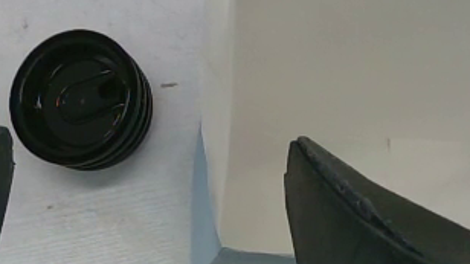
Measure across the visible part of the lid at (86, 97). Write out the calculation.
True size ≈ 8.8 cm
Edges: (32, 152), (129, 55)
Size in the image = √((129 − 32)² + (152 − 55)²) = 137 px
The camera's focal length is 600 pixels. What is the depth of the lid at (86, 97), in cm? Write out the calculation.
Distance = focal length × true size / size in the image = 600 × 8.8 / 137 = 38.5 cm
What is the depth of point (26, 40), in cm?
47.1
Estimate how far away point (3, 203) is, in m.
0.147
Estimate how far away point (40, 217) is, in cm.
41.7
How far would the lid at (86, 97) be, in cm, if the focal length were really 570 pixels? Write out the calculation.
Distance = focal length × true size / size in the image = 570 × 8.8 / 137 = 36.6 cm
